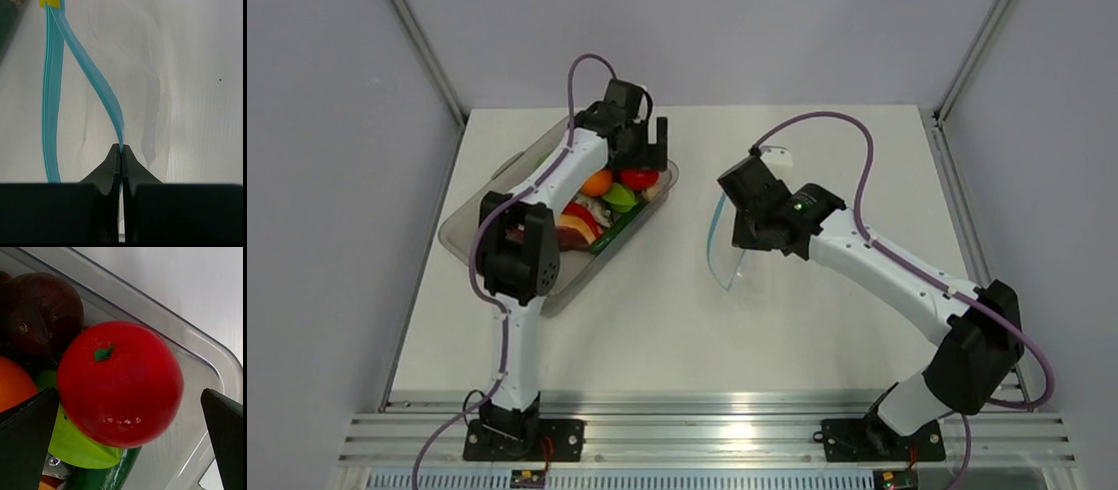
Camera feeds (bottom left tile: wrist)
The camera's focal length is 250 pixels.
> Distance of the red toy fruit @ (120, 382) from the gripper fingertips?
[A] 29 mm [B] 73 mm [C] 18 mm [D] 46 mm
[A]
